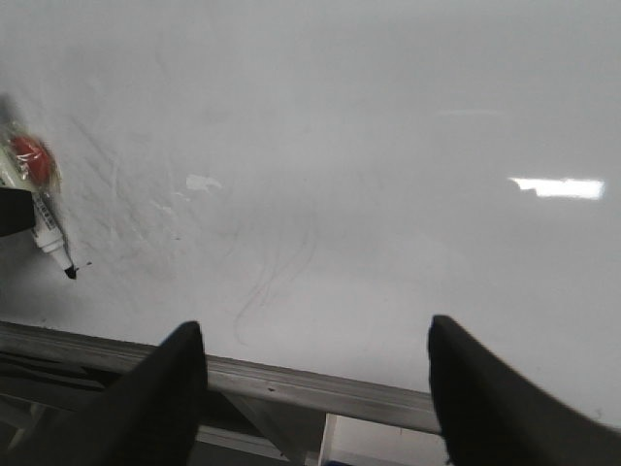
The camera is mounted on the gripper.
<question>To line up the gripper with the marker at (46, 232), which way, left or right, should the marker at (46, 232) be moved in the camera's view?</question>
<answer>right</answer>
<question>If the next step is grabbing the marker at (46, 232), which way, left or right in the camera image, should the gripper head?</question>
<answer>left</answer>
